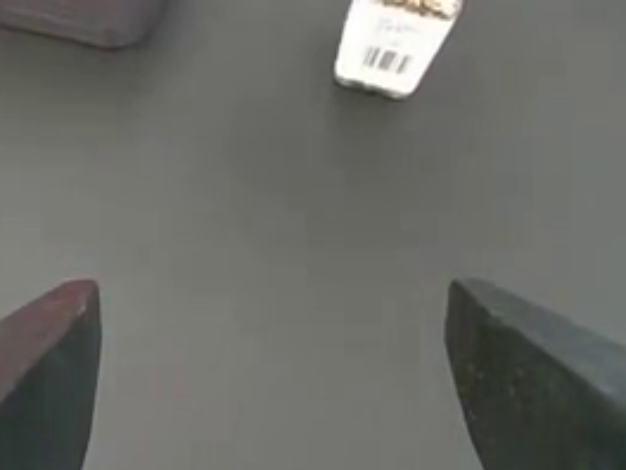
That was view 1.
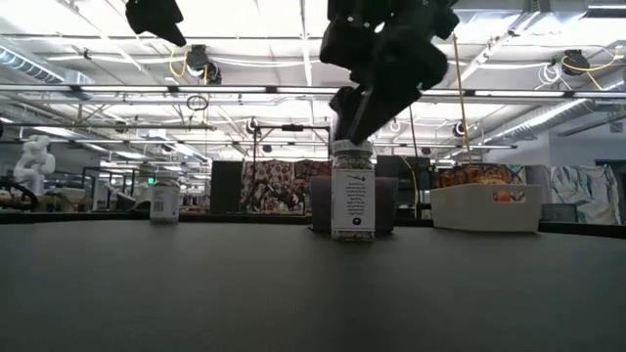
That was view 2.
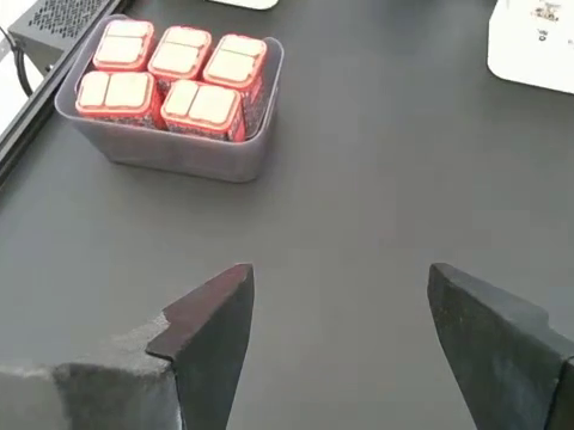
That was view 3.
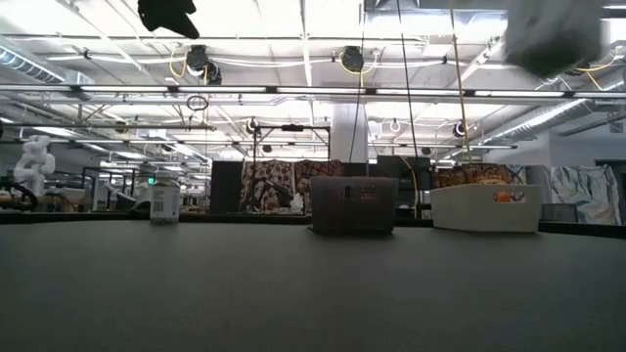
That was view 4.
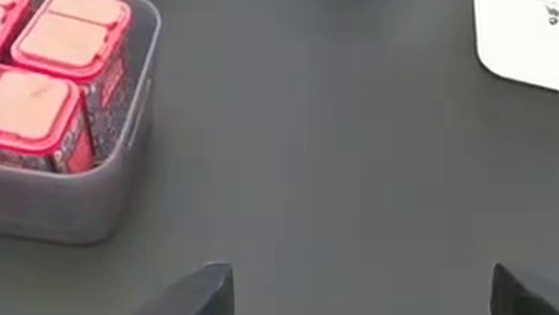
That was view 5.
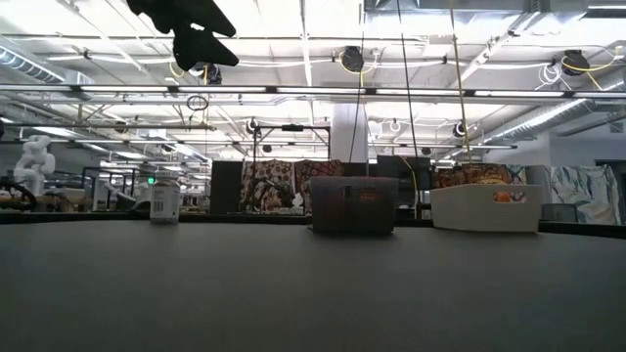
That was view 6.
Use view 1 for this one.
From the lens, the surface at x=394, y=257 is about three hundred eighty-seven millimetres away.
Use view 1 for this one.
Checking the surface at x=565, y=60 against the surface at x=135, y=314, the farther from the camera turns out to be the surface at x=565, y=60.
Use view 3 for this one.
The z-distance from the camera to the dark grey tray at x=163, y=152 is three hundred eighty-two millimetres.
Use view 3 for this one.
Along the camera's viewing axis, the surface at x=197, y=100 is three hundred fifty-six millimetres out.
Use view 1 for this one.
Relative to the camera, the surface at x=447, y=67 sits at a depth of four hundred twenty-nine millimetres.
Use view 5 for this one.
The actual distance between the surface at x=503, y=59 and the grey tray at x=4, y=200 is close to three hundred ninety-four millimetres.
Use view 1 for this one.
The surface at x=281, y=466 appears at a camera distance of three hundred forty-five millimetres.
